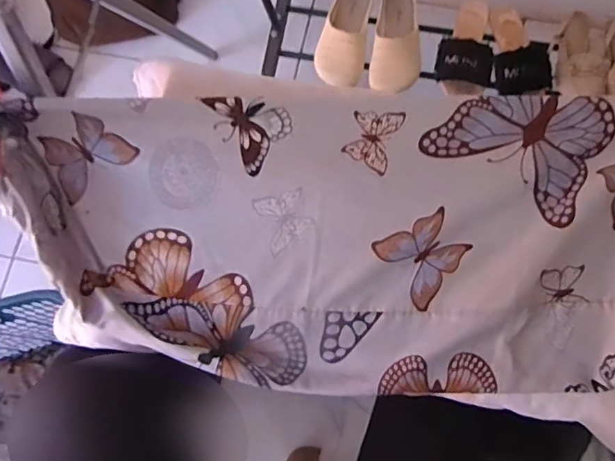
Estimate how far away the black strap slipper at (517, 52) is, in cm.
107.9
